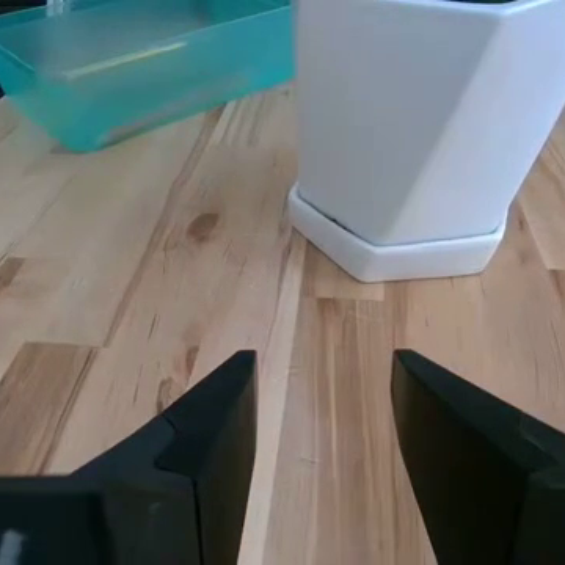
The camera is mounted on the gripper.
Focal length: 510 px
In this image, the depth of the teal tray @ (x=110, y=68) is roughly 0.369m.
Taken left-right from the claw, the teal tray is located 0.137m to the left.
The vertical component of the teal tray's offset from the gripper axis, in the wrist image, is 0.073m up.
